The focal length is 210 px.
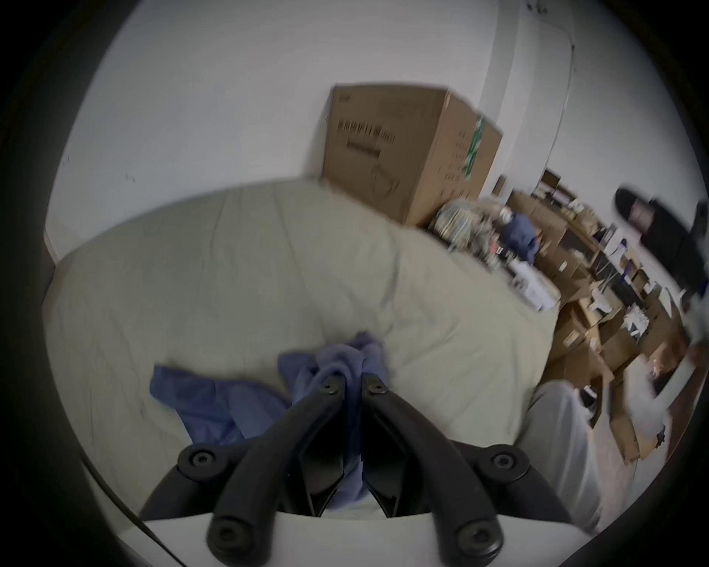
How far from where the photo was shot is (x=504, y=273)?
2.031ft

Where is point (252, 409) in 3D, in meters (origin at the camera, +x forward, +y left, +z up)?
(0.209, 0.126, -0.155)

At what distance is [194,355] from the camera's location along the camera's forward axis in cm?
25.8

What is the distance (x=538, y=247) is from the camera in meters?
0.75

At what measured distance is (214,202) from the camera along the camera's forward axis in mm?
625

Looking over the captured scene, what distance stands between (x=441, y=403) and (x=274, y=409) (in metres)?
0.25

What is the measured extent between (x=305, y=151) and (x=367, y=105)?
402 millimetres

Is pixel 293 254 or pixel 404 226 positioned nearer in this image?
pixel 293 254

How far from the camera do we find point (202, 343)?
0.28m

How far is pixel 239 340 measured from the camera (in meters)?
0.30

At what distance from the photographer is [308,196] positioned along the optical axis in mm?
749

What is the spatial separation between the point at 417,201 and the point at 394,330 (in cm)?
46.7

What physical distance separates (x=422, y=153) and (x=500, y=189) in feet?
7.80

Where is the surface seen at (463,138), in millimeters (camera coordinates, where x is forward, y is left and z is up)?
(533, -365, 492)

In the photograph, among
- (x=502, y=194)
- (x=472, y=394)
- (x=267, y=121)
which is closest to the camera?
(x=472, y=394)

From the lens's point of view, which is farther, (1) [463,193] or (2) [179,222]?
(1) [463,193]

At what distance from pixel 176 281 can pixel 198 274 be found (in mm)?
55

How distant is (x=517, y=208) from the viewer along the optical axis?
1.17 meters

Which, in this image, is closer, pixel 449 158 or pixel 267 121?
pixel 449 158

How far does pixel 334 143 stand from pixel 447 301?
854mm

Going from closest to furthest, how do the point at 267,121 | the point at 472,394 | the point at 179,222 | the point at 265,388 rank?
the point at 265,388 < the point at 472,394 < the point at 179,222 < the point at 267,121

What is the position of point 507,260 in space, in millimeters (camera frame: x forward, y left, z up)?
(655, -577, 92)

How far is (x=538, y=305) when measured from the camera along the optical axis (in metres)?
0.51
